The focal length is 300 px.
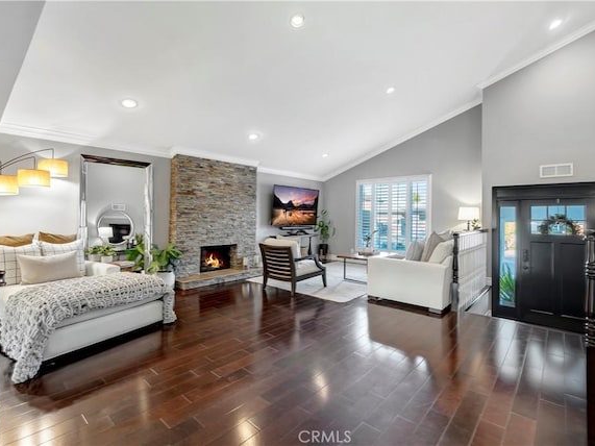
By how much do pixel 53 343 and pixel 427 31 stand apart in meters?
5.27

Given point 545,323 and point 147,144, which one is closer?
point 545,323

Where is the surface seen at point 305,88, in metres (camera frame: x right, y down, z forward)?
(0.13, -2.06, 4.51)

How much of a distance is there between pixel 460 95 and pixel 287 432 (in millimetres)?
6332

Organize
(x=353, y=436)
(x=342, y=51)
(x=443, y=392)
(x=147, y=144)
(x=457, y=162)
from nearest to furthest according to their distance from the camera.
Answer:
(x=353, y=436) < (x=443, y=392) < (x=342, y=51) < (x=147, y=144) < (x=457, y=162)

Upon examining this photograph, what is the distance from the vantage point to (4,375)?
2.51 meters

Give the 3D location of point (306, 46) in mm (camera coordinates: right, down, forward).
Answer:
(120, -2189, 3664)

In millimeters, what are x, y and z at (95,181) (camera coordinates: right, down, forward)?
(-3200, -654, 4781)

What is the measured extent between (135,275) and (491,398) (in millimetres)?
3619

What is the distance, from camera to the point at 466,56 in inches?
172

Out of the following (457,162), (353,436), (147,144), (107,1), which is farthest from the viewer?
(457,162)

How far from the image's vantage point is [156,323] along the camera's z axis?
140 inches

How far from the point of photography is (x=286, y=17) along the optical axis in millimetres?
3219

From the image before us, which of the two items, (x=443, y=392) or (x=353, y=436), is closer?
(x=353, y=436)

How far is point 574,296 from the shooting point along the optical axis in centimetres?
382

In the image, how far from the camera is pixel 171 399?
2.16 m

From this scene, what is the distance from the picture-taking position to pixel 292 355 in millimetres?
2805

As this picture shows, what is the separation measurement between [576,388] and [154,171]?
622 centimetres

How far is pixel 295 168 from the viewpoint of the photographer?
25.6 ft

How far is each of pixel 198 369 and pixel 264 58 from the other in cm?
356

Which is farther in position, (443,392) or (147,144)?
(147,144)

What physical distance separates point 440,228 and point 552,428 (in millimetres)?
5416

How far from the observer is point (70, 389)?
7.57 feet
